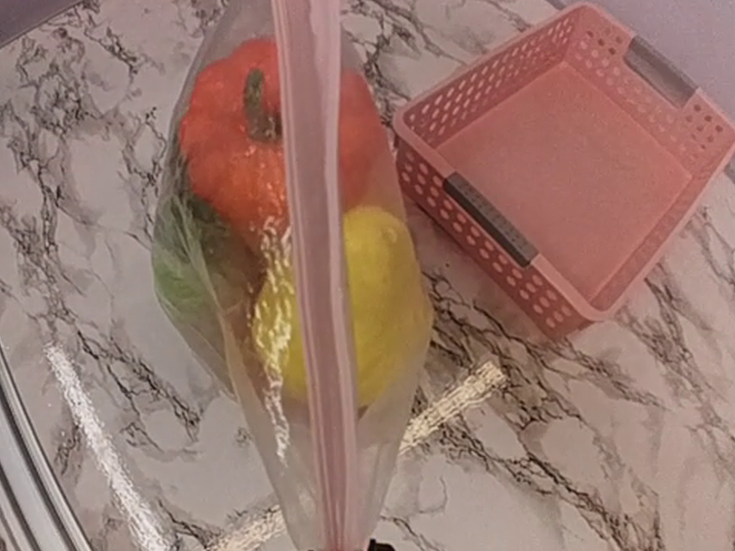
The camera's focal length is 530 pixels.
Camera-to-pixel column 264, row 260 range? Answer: 16.8 centimeters.
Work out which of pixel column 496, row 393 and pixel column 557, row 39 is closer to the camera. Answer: Pixel column 496, row 393.
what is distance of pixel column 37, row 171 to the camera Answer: 43.4 centimeters.
